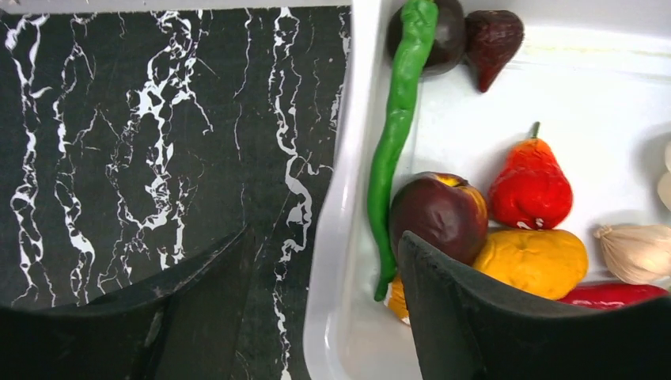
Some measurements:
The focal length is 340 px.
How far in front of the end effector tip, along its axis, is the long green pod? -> ~12.7 centimetres
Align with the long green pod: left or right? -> right
